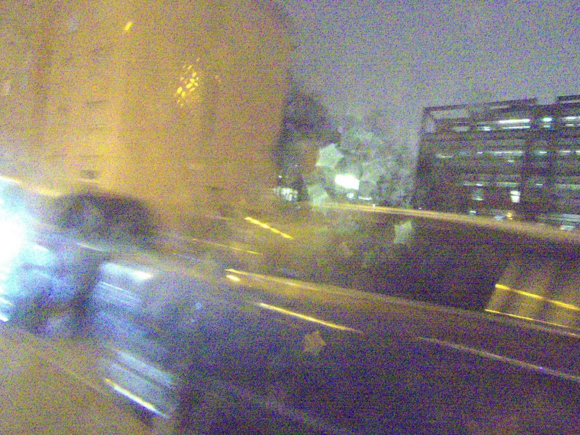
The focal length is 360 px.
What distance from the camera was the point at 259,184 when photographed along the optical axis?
85.8ft

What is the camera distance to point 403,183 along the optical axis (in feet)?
121

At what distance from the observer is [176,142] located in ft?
66.6

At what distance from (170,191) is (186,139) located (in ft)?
9.89

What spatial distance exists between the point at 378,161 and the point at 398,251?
148ft

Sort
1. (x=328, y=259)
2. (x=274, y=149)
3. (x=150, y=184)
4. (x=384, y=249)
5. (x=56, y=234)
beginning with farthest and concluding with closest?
(x=274, y=149)
(x=150, y=184)
(x=56, y=234)
(x=328, y=259)
(x=384, y=249)

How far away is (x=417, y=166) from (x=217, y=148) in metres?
23.1

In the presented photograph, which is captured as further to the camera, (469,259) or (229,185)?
(229,185)

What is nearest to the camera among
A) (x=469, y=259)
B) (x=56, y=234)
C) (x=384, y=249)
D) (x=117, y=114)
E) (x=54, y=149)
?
(x=469, y=259)

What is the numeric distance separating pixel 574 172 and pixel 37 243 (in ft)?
148

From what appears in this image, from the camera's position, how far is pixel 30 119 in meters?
24.1

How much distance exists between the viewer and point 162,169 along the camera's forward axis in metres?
19.7

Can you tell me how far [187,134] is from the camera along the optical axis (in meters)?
20.8

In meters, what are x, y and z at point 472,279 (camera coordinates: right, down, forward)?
(0.85, 0.28, 1.62)

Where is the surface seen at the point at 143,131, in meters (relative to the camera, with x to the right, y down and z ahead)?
(-7.46, -4.22, 18.69)

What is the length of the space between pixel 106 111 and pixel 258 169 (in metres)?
10.3

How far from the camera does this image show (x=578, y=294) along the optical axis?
55.9 inches

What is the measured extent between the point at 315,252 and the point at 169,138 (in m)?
19.5

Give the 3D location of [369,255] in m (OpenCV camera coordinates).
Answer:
(0.43, 0.19, 1.91)

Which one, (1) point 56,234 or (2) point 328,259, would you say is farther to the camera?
(1) point 56,234

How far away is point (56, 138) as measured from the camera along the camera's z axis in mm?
21827

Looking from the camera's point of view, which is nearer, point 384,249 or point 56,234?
point 384,249

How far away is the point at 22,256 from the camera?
3917 mm
